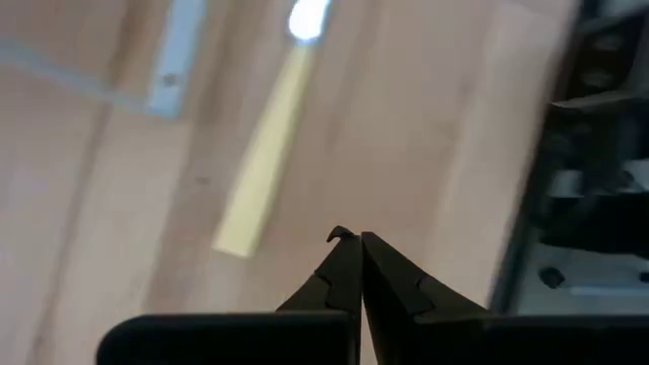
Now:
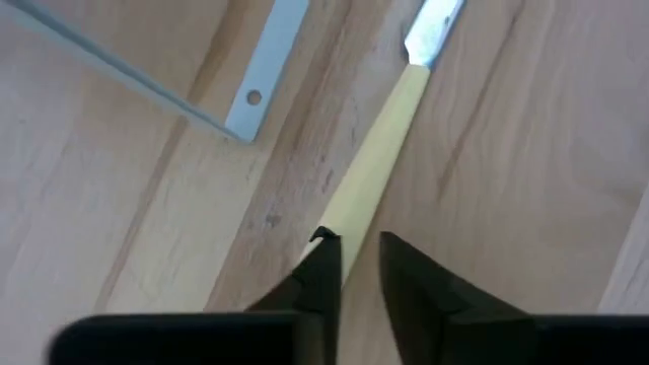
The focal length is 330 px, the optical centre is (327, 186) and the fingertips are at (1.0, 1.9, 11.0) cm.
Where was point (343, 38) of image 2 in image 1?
[238, 25]
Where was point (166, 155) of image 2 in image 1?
[96, 135]
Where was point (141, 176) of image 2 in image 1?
[76, 155]
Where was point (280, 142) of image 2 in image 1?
[200, 112]
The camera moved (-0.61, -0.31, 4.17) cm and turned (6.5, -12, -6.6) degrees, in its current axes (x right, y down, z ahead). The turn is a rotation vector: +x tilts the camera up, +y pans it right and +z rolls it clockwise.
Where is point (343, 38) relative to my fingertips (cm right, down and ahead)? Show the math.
Match in image 1: (238, 25)
Lens distortion: small
With the camera's turn undone = (238, 25) rotated by (-6.5, 12, 6.6) degrees = (327, 68)
Shift in y = 68 - 38 = 30 px
Pixels from centre = 68 - 186 = -118 px
Depth = (focal length · move down - pixels from centre · move ahead) / shift = (330 · (-0.31) - (-118) · 4.17) / 30 = (-102.3 - (-492.06)) / 30 = 389.76 / 30 = 13.0 cm
Right of the camera = (x - centre x) · depth / focal length = (343 - 327) · 13.0 / 330 = 0.6 cm
Down from the camera = (y - centre y) · depth / focal length = (38 - 186) · 13.0 / 330 = -5.8 cm
Offset = (right, down, depth) - fingertips = (0.6, -5.8, 13.0) - (1.0, 1.9, 11.0) = (-0.4, -7.7, 2.0) cm
Between the fingers? no
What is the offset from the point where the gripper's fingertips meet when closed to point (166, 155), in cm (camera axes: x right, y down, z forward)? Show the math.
Match in image 1: (96, 135)
Lens distortion: small
With the camera's turn undone = (96, 135) rotated by (-6.5, 12, 6.6) degrees = (193, 157)
Shift in x = 193 - 166 = 27 px
Pixels from centre = 193 - 327 = -134 px
Depth = (focal length · move right - pixels from centre · move ahead) / shift = (330 · (-0.61) - (-134) · 4.17) / 27 = (-201.3 - (-558.78)) / 27 = 357.48 / 27 = 13.2 cm
Right of the camera = (x - centre x) · depth / focal length = (166 - 327) · 13.2 / 330 = -6.4 cm
Down from the camera = (y - centre y) · depth / focal length = (155 - 186) · 13.2 / 330 = -1.2 cm
Offset = (right, down, depth) - fingertips = (-6.4, -1.2, 13.2) - (1.0, 1.9, 11.0) = (-7.4, -3.1, 2.2) cm
Between the fingers? no
